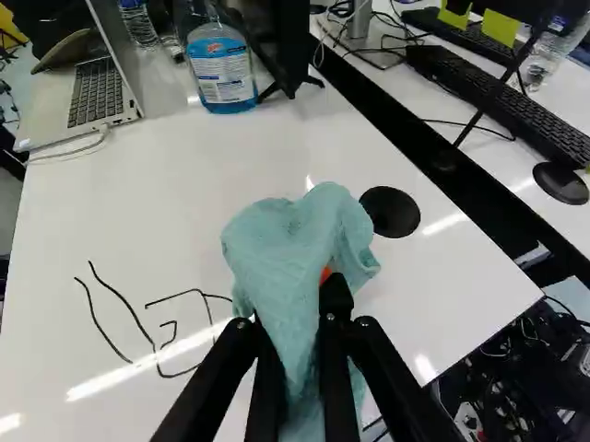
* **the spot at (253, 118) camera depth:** 0.426 metres
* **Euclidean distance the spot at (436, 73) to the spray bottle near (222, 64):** 0.448 metres
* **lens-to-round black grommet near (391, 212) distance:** 0.318 metres
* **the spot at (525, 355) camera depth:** 0.704 metres
